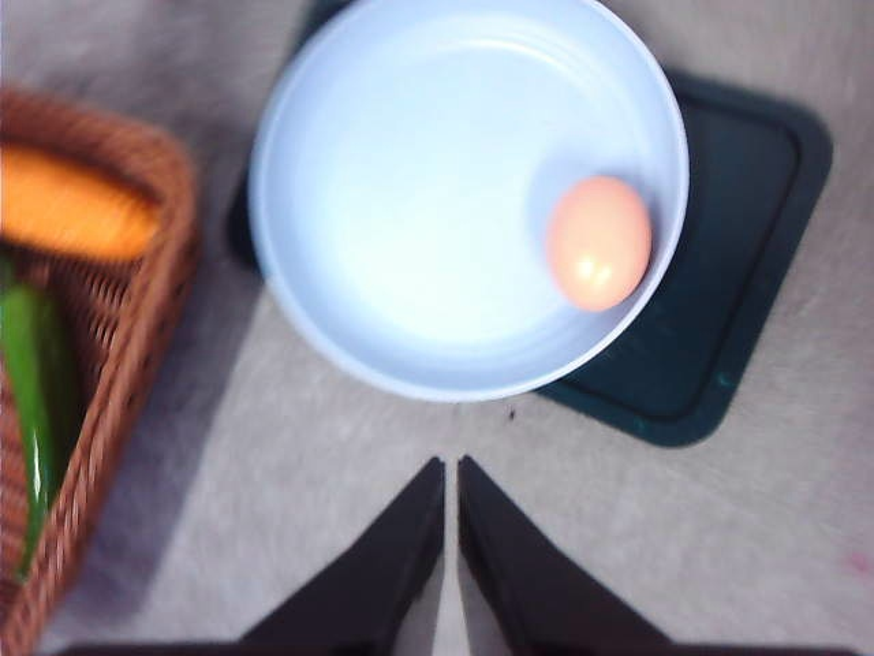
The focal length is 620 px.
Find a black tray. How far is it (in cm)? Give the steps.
Position in the image: (663, 383)
Edges: (623, 429), (760, 96)
Span in the image = sqrt((760 - 623)**2 + (429 - 96)**2) = 360 px
Actual span ~ 16.3 cm
Distance from the camera = focal length * actual span / span in the image = 620 * 16.3 / 360 = 28.1 cm
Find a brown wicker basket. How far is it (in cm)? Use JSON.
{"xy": [138, 304], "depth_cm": 27.6}
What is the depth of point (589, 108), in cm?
28.9
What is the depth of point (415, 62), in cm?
30.7
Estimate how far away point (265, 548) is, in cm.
31.9
